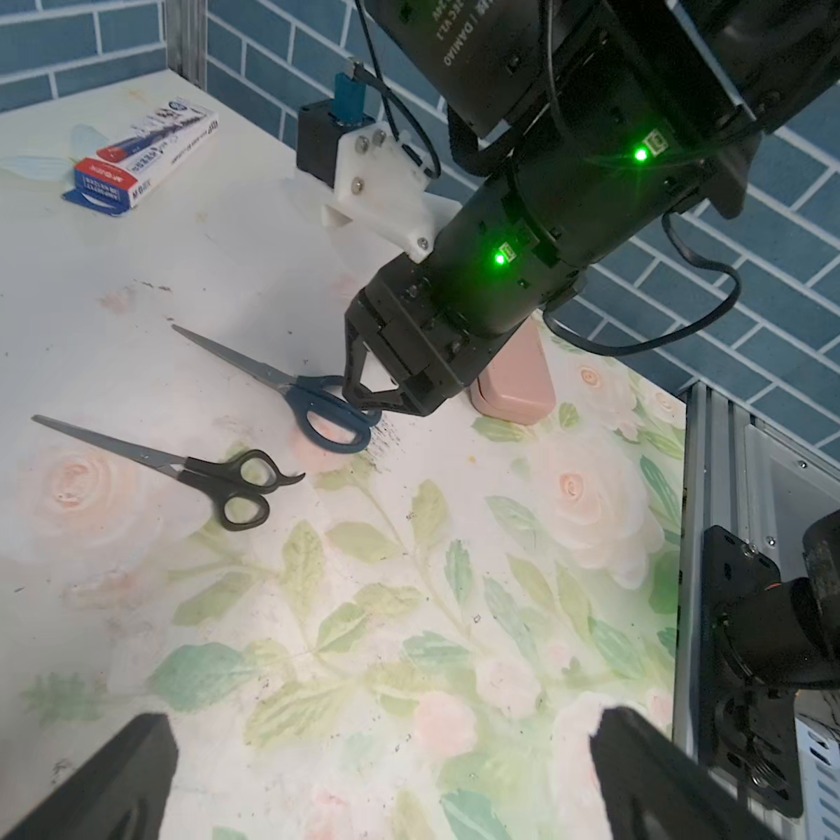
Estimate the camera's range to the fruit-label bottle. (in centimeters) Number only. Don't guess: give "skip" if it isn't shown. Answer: skip
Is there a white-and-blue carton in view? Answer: Yes
